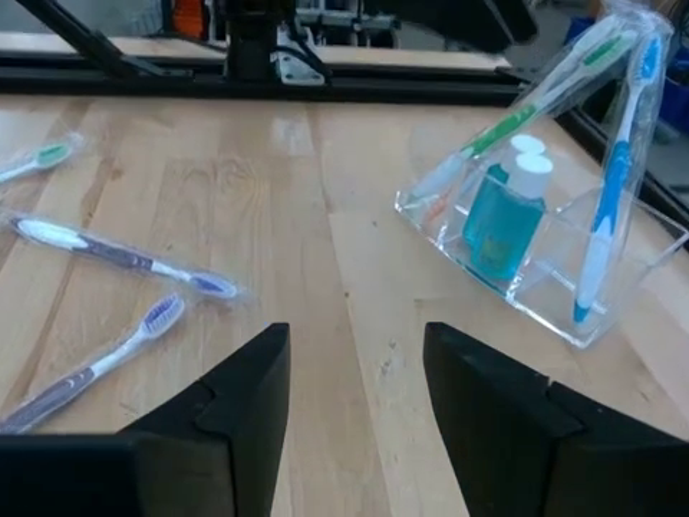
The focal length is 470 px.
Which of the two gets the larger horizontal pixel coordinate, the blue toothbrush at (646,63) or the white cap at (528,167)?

The blue toothbrush

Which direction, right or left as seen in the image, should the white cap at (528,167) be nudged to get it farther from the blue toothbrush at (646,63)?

Left

